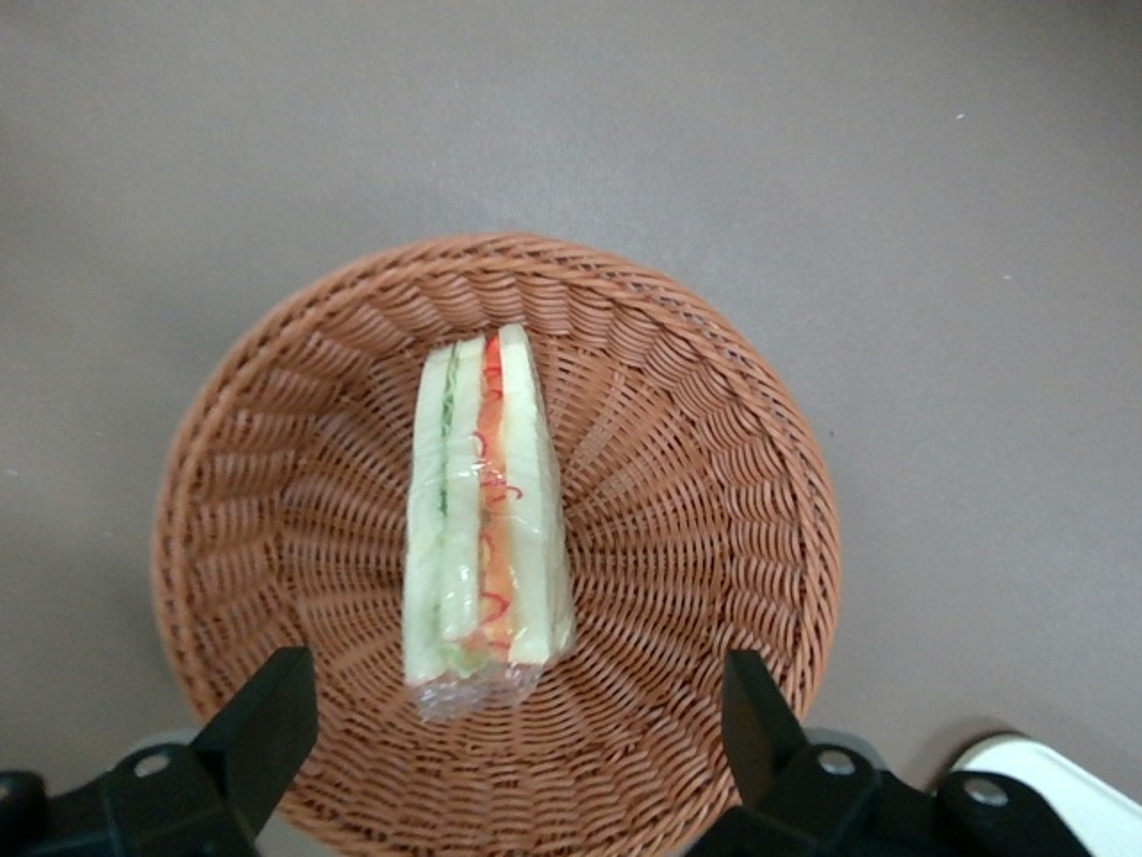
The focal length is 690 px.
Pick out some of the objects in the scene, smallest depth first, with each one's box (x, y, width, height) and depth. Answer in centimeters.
1. wrapped sandwich: [403, 325, 172, 393], 23.2 cm
2. brown wicker basket: [152, 234, 688, 621], 33.4 cm
3. white plastic object: [953, 736, 189, 121], 37.9 cm

